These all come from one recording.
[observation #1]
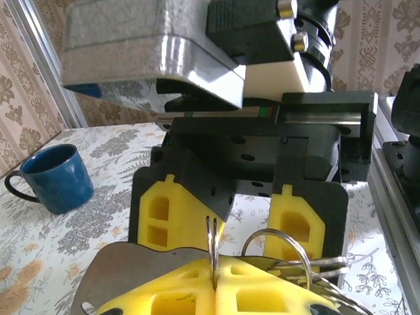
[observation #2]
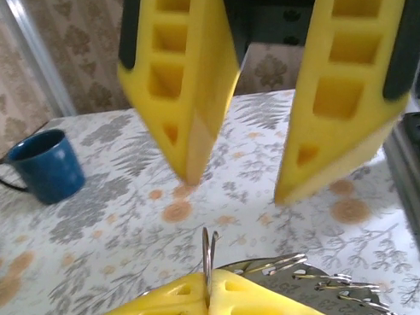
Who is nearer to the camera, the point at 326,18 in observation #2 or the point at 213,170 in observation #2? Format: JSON {"estimate": "point at 326,18 in observation #2"}
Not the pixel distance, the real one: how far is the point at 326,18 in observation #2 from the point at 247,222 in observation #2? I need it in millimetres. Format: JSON {"estimate_mm": 314}
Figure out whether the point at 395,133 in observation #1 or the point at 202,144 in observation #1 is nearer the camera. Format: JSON {"estimate": "point at 202,144 in observation #1"}
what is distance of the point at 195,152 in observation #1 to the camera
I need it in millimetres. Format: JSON {"estimate_mm": 141}
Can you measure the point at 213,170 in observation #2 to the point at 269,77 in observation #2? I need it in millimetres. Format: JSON {"estimate_mm": 316}
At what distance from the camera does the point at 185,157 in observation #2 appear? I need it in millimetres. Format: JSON {"estimate_mm": 91}
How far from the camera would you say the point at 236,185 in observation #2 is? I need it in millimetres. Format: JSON {"estimate_mm": 438}
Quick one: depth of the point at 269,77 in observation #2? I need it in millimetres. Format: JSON {"estimate_mm": 702}
